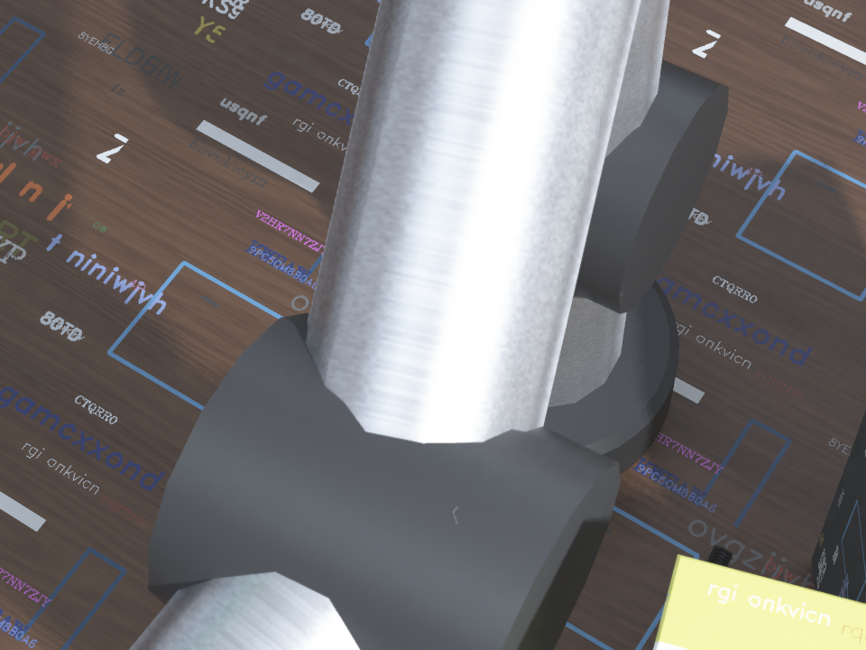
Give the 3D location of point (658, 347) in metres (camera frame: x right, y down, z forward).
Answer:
(0.086, 0.008, 0.796)

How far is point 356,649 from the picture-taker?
1.584 feet

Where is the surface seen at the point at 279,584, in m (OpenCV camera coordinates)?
(-0.036, 0.060, 0.485)

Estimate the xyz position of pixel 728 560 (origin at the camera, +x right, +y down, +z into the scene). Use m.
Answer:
(0.110, 0.088, 0.781)

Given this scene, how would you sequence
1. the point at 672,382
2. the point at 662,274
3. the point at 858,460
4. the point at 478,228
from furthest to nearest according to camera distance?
the point at 662,274
the point at 672,382
the point at 858,460
the point at 478,228

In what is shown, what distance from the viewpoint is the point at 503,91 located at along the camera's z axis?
0.485 metres

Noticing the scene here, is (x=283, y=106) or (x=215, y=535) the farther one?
(x=283, y=106)

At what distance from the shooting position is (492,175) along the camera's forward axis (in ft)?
1.595

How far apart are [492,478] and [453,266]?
50 millimetres

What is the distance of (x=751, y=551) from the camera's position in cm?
79.2

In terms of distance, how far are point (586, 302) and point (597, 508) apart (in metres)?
0.219

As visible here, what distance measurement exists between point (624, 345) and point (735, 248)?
90mm

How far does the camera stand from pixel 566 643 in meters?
0.773

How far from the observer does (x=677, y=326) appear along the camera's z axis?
841 millimetres

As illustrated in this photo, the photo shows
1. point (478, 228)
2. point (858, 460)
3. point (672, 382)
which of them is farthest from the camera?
point (672, 382)

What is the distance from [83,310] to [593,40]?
401 mm

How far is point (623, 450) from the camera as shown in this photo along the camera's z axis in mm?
786

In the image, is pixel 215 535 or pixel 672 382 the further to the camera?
pixel 672 382

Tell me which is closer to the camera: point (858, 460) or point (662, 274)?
point (858, 460)

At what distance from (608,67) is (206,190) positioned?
0.401m

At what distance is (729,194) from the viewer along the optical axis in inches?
34.37

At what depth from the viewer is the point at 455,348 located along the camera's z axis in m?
0.487

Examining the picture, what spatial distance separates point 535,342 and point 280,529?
2.95 inches
